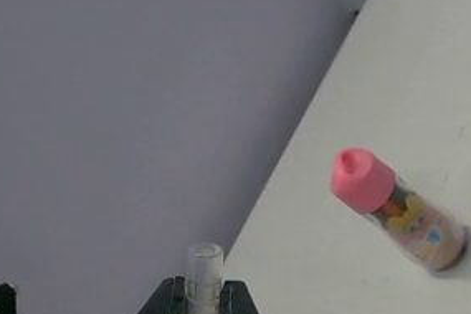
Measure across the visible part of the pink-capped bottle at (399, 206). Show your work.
Actual size ≈ 3.3 cm
Edge pixels: (383, 227), (411, 192)
Size in the image = √((411 − 383)² + (227 − 192)²) = 45 px
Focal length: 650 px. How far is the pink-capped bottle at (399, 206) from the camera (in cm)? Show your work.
Depth = focal length × actual size ÷ size in the image = 650 × 3.3 ÷ 45 = 47.7 cm
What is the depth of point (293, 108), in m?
0.931
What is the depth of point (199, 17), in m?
0.859
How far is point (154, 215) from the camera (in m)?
0.829
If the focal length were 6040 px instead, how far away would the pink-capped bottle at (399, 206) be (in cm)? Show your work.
Depth = focal length × actual size ÷ size in the image = 6040 × 3.3 ÷ 45 = 442.9 cm
